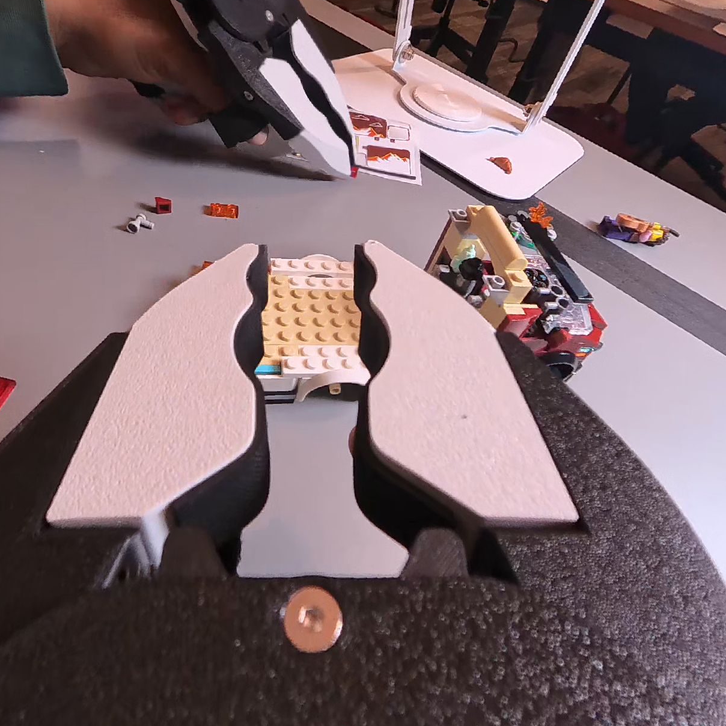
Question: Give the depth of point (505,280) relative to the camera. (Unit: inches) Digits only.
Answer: 7

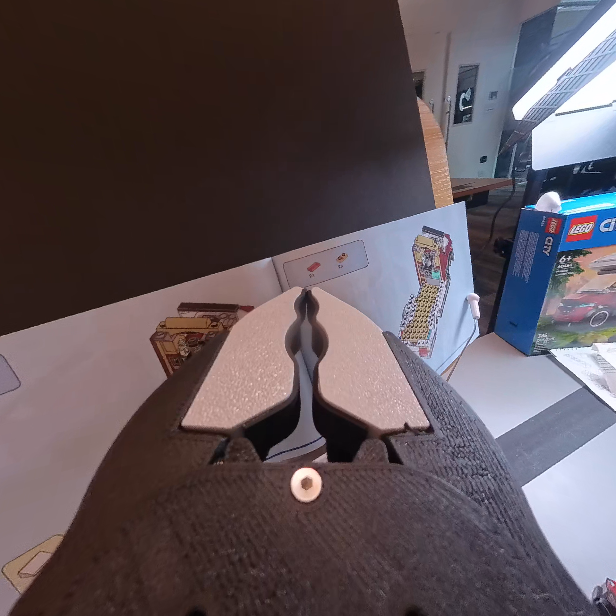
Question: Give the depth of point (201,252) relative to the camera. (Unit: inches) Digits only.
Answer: 5

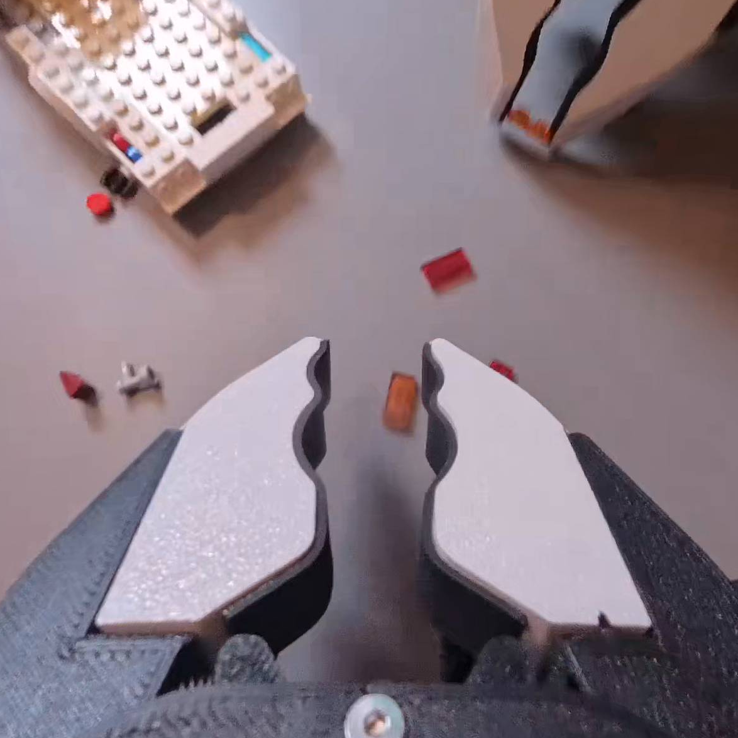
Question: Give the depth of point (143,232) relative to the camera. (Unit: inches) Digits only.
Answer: 7

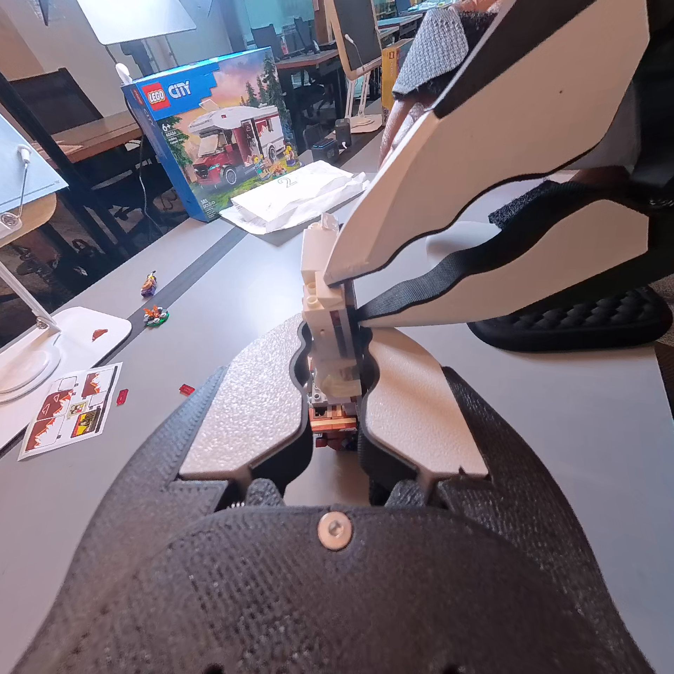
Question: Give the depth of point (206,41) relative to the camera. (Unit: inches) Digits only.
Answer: 160

